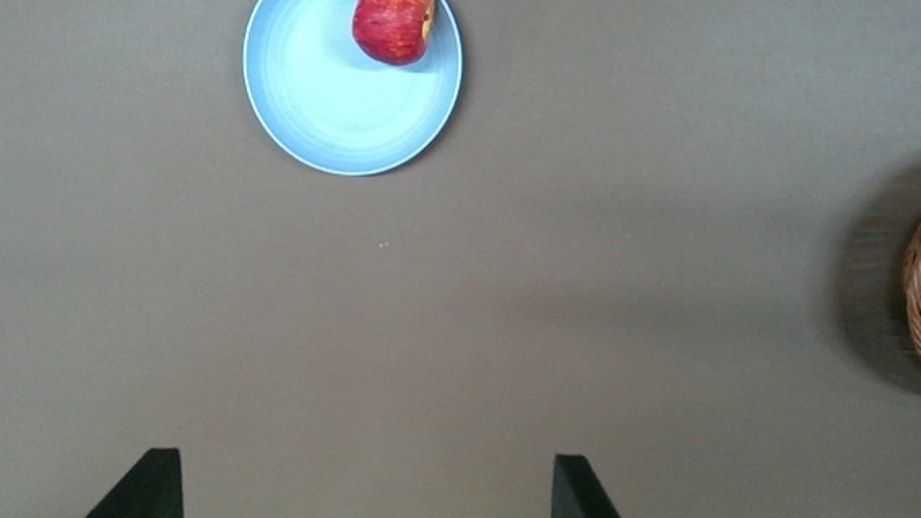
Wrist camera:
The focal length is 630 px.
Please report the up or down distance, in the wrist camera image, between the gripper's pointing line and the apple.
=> 220 mm up
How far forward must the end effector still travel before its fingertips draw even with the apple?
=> approximately 359 mm
